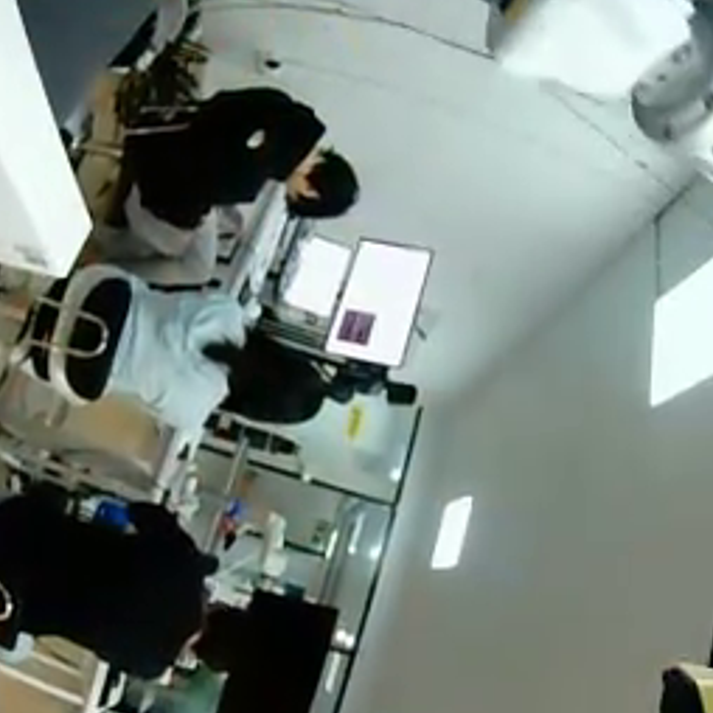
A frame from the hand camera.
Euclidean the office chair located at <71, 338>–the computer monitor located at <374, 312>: 152.1 centimeters.
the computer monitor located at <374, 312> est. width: 34.2 centimeters.
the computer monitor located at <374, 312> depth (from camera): 260.6 centimeters.
